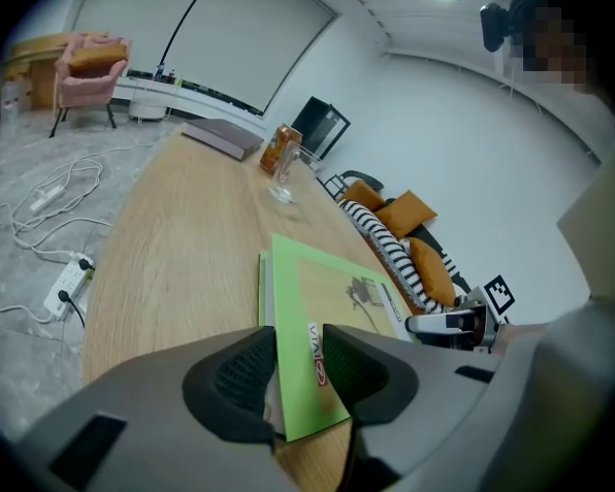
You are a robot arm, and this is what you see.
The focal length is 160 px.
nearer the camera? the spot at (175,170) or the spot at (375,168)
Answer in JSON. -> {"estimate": "spot at (175,170)"}
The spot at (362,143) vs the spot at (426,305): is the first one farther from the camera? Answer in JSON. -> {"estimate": true}
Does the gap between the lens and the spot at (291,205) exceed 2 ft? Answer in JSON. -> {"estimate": false}
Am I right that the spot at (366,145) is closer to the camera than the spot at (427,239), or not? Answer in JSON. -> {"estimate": false}
